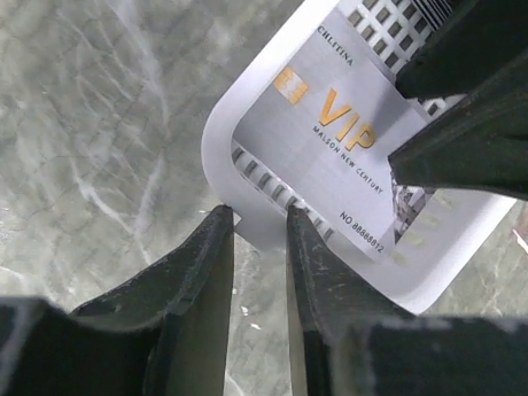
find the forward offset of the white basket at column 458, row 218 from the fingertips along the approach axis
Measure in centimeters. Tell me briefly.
Still 2.0 centimetres.
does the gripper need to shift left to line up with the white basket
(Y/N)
N
